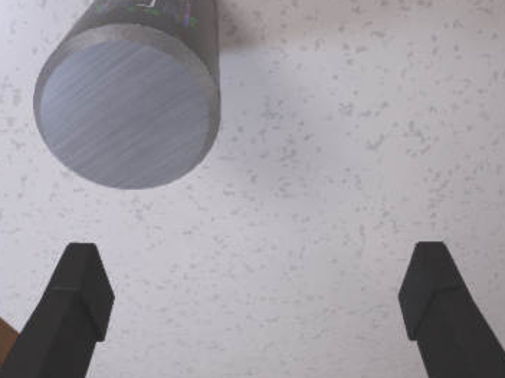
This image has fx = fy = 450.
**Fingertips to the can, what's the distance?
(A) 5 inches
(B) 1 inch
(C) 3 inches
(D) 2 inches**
(C) 3 inches

